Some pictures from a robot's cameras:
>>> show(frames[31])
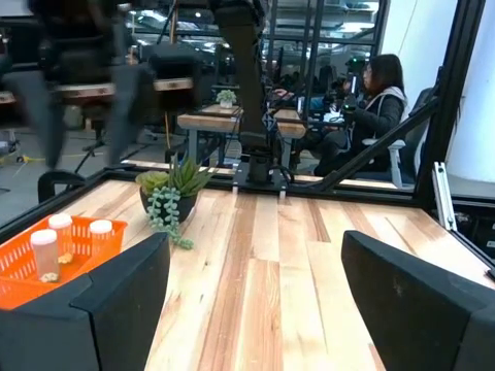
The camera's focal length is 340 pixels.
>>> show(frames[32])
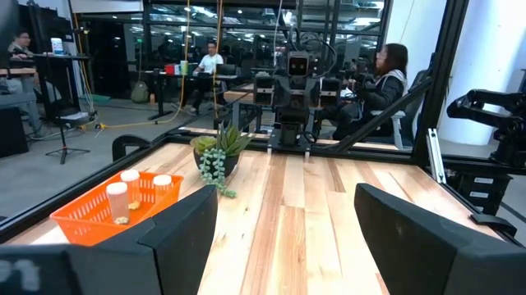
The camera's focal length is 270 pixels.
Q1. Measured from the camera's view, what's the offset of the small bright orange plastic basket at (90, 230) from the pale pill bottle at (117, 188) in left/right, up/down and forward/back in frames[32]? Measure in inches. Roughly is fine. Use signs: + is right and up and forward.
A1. (+0, -2, -2)

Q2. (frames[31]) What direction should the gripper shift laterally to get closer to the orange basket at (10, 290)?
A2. left

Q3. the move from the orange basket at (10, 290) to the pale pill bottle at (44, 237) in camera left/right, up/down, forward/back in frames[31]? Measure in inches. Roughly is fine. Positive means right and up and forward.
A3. (+0, +2, +2)

